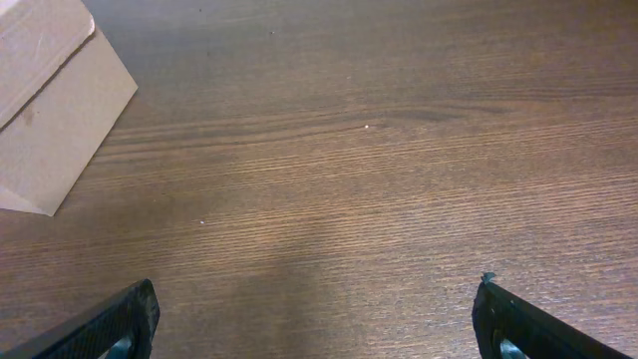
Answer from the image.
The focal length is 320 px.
left-right and up-down from the gripper axis to the box at (x=58, y=125) (m; positive means left and down) = (0.180, -0.012)
the box at (x=58, y=125) range from camera (m) = 0.223
